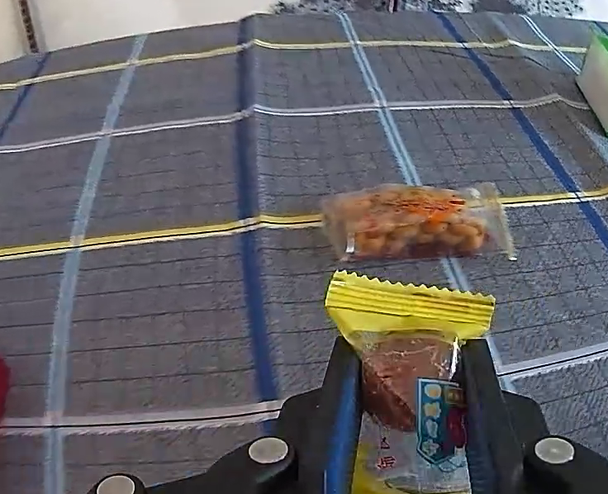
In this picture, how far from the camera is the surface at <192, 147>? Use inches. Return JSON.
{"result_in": 13.3}
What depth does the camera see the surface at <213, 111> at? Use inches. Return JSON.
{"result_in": 14.4}
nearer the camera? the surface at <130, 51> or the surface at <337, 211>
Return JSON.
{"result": "surface at <337, 211>"}
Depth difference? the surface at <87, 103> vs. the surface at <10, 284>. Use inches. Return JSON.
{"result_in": 4.8}
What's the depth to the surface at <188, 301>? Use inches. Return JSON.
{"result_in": 10.0}
